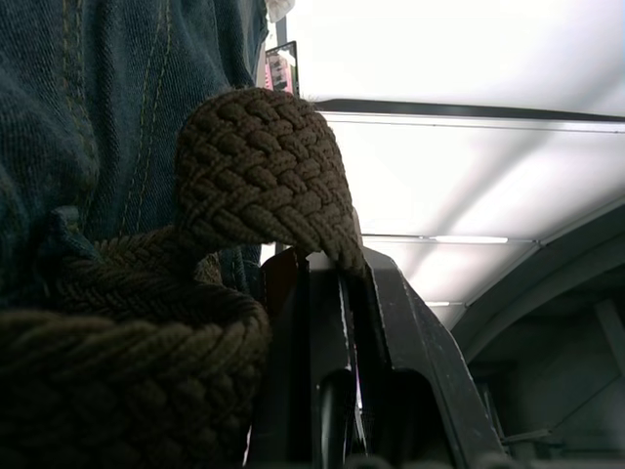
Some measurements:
- depth from camera for the surface at x=76, y=159
Options: 158 mm | 290 mm | 47 mm | 86 mm
- 86 mm
- What is the Euclidean distance between the surface at x=153, y=152 and the surface at x=151, y=63?
Options: 11 mm | 18 mm | 7 mm | 29 mm
- 29 mm
- Compared to the surface at x=391, y=267, how much farther from the lens is the surface at x=153, y=152?
Options: 51 mm | 12 mm | 106 mm | 24 mm
- 51 mm
